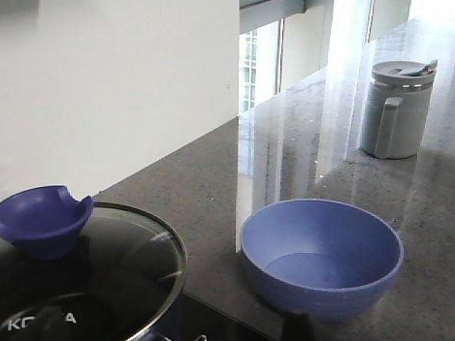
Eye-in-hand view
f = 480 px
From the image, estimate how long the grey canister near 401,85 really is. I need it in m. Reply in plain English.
I'd guess 0.143 m.
